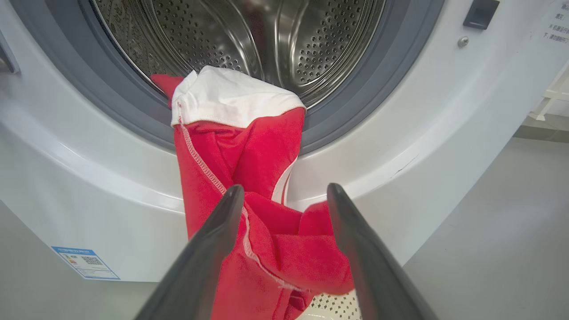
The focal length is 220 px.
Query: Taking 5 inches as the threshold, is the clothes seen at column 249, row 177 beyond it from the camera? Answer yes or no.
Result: yes
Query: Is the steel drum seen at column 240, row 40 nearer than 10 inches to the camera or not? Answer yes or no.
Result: no
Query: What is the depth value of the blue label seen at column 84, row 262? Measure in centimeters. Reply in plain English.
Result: The camera sees the blue label seen at column 84, row 262 at a depth of 38.2 centimeters.
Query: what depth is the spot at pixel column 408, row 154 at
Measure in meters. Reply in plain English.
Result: The camera sees the spot at pixel column 408, row 154 at a depth of 0.225 meters.
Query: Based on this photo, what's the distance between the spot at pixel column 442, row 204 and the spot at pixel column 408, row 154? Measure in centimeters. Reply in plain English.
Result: The real-world distance between the spot at pixel column 442, row 204 and the spot at pixel column 408, row 154 is approximately 11.0 centimeters.
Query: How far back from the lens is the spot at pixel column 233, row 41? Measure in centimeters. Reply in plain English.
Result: The spot at pixel column 233, row 41 is at a depth of 47.6 centimeters.
